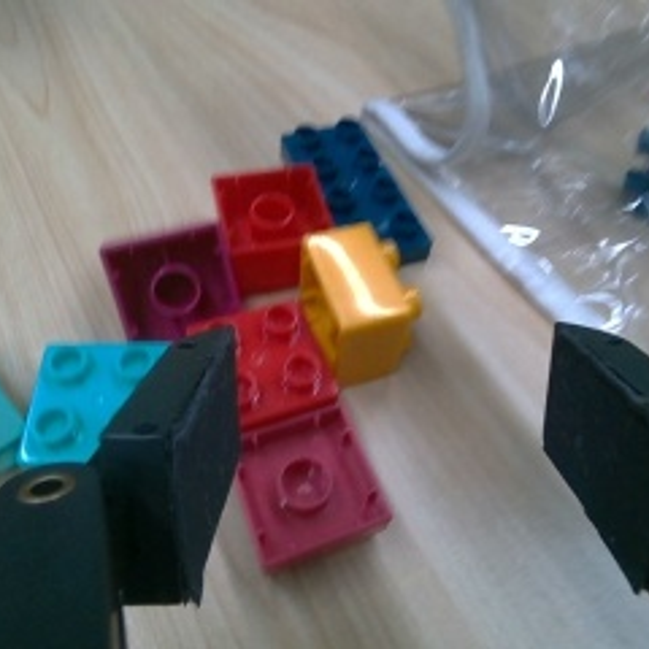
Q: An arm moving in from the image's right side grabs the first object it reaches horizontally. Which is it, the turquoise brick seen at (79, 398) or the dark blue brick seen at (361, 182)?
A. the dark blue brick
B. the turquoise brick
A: A
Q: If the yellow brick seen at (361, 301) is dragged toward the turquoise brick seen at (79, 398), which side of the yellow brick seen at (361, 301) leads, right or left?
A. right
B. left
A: B
